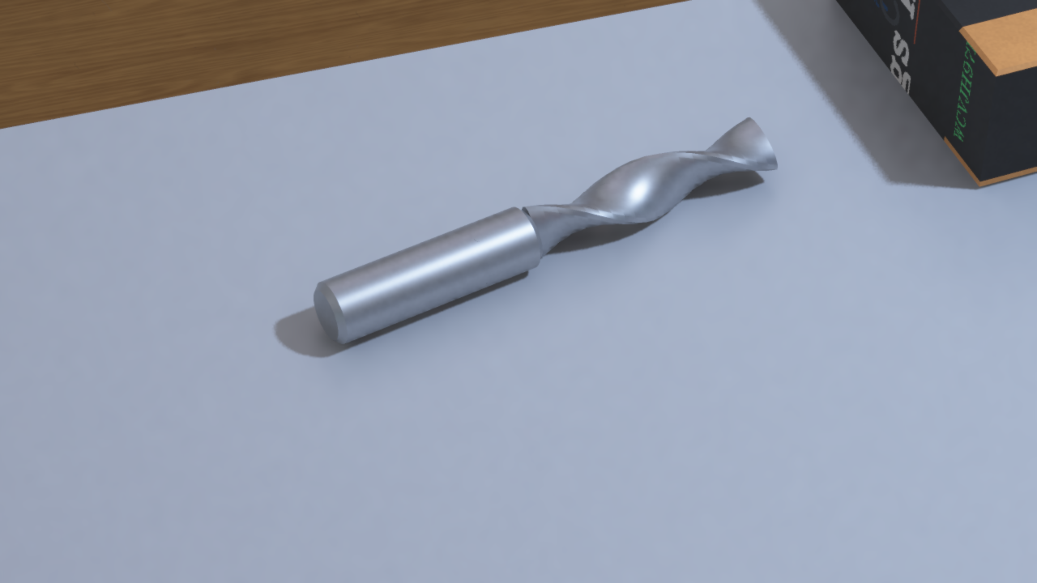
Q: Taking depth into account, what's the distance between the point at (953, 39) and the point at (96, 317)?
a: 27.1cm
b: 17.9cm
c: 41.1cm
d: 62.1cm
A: b
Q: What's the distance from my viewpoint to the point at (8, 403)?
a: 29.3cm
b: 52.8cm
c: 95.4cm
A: b
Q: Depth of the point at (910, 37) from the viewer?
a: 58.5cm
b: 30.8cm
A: a
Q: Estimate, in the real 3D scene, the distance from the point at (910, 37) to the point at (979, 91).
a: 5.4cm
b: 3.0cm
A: b
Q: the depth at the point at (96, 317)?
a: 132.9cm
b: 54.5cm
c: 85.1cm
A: b
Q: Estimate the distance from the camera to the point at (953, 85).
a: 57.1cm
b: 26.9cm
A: a
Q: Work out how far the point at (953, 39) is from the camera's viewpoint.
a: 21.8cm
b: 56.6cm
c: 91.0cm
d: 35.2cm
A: b
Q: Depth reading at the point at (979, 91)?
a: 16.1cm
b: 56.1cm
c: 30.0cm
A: b
